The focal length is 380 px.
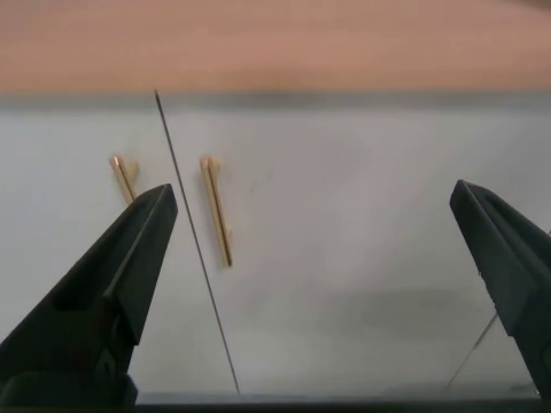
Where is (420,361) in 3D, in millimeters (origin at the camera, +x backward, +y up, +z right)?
(-668, -286, 266)

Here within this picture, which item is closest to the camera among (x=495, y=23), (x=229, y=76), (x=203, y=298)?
(x=229, y=76)

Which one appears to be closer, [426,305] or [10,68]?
[10,68]

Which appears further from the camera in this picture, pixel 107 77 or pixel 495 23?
pixel 495 23

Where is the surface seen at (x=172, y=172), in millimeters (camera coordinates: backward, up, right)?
(-350, 31, -96)

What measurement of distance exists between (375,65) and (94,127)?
23.1 centimetres

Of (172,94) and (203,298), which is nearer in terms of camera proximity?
(172,94)

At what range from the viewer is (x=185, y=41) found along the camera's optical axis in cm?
31.5

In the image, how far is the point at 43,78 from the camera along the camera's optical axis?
281mm

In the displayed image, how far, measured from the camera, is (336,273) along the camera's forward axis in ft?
1.524

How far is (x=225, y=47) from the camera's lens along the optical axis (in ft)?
0.995

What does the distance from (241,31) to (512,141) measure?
0.256m

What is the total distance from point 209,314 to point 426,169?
372mm

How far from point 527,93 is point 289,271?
1.005ft

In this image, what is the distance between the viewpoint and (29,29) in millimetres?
355

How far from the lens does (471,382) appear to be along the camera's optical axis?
29.74 inches

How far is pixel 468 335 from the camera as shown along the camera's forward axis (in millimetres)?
586

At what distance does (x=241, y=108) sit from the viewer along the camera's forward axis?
0.297 metres

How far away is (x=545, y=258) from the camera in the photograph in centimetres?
9.4

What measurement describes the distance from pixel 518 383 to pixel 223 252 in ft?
2.442

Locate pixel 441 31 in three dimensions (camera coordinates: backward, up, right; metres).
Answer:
(-0.326, 0.155, 0.147)

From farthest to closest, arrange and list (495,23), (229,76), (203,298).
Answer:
(203,298) → (495,23) → (229,76)

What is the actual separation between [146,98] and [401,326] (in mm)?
484
